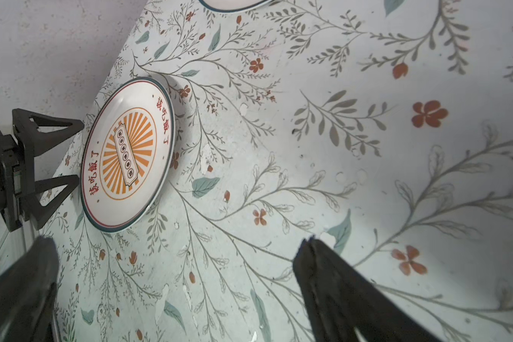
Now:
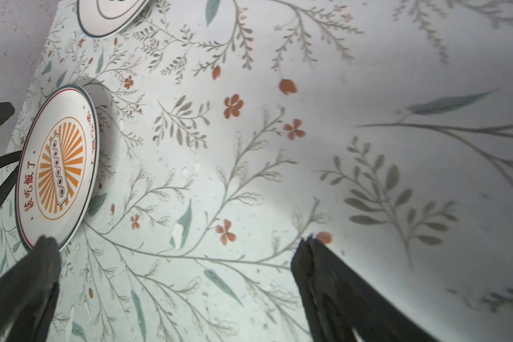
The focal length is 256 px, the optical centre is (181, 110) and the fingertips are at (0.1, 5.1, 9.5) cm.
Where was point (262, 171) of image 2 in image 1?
[480, 201]
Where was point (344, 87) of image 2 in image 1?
out of view
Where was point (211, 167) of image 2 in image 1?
[386, 179]
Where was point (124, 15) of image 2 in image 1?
out of view
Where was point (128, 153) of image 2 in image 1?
[252, 141]
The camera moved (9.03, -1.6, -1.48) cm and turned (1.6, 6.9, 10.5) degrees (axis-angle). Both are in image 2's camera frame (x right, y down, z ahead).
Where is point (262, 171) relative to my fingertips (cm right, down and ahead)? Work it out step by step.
In image 1: (480, 201)
Lens distortion: small
Corrected for the turn = (480, 201) rotated by (-1.6, -6.9, -10.5) degrees = (428, 150)
Shift in x = 428 - 262 = 166 px
Pixels from centre = 428 - 181 = 247 px
Depth = (focal length × move right - pixels from centre × move ahead) / shift = (256 × 9.03 - 247 × (-1.48)) / 166 = (2311.68 - (-365.56)) / 166 = 2677.24 / 166 = 16.1 cm
Right of the camera ≈ 5.1 cm
Down from the camera ≈ 3.6 cm
From the fingertips = (right, down, depth) - fingertips = (5.1, 3.6, 16.1) - (0.1, 5.1, 9.5) = (5.0, -1.5, 6.6) cm
Between the fingers? no
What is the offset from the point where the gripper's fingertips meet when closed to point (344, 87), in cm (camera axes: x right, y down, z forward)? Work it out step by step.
In image 1: out of view, so can't triangulate
Depth by eye ≈ 14.4 cm
Right of the camera = (x - centre x) × depth / focal length = (344 - 181) × 14.4 / 256 = 9.2 cm
Down from the camera = (y - centre y) × depth / focal length = (87 - 110) × 14.4 / 256 = -1.3 cm
From the fingertips = (right, down, depth) - fingertips = (9.2, -1.3, 14.4) - (0.1, 5.1, 9.5) = (9.1, -6.4, 4.9) cm
Between the fingers? no
